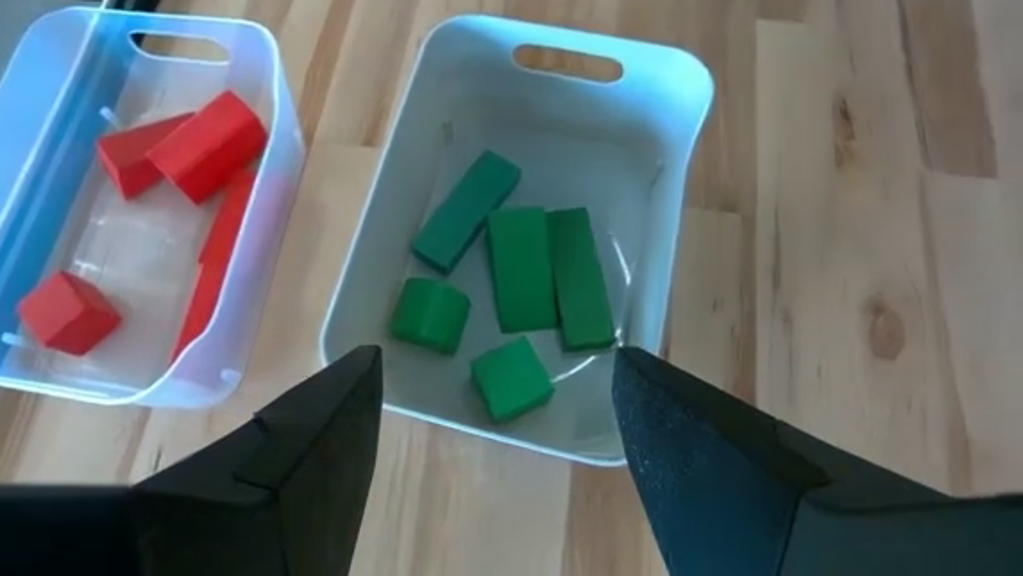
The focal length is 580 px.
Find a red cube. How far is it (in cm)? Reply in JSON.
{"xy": [70, 317], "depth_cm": 29.3}
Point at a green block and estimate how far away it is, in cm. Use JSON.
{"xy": [448, 233], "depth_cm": 31.8}
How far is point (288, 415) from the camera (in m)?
0.075
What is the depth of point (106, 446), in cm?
30.5
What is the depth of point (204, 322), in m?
0.309
